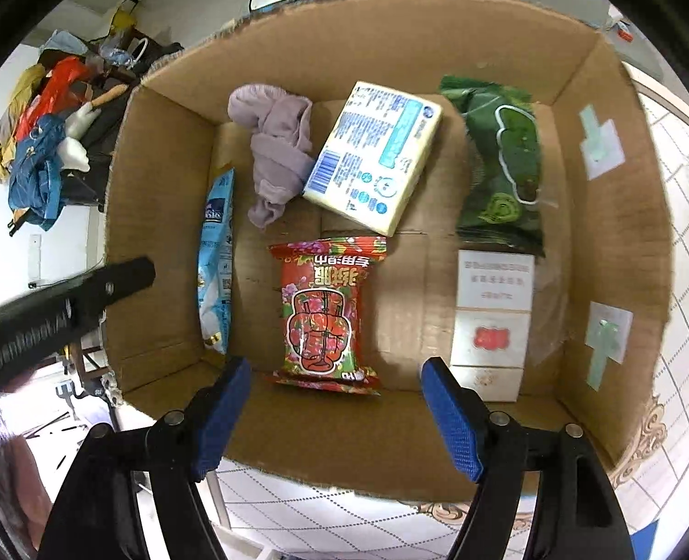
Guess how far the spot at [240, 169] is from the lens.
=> 233 mm
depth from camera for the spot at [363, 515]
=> 231 mm
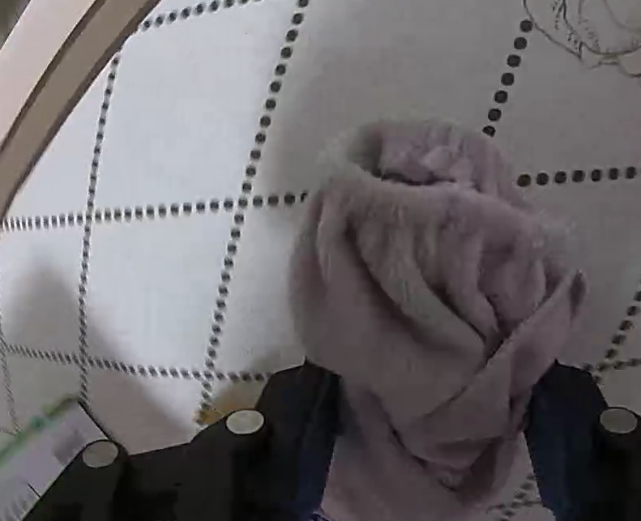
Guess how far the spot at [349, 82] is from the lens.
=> 102 mm
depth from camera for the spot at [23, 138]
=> 138 mm
